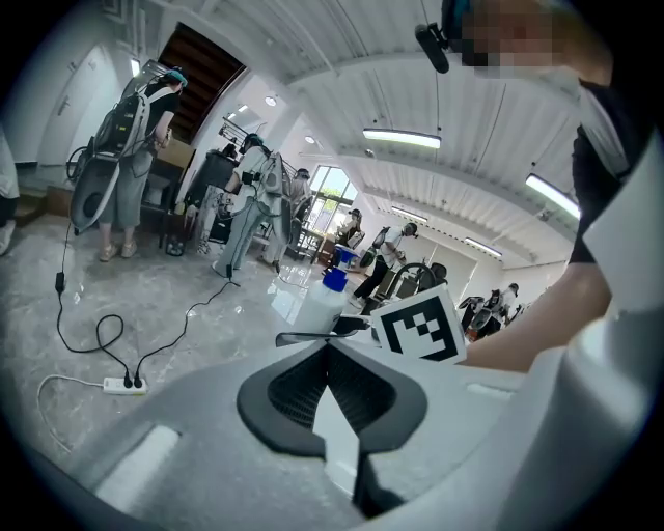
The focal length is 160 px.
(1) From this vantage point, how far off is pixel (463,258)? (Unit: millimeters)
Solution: 4236 millimeters
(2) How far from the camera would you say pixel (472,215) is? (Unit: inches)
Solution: 120.9 inches
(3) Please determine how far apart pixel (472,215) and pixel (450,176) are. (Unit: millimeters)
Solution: 1789 millimeters
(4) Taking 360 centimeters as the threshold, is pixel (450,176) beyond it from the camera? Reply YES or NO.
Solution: NO
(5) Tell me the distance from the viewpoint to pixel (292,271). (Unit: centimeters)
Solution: 269.3 centimeters
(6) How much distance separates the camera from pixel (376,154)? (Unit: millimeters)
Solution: 2860 millimeters
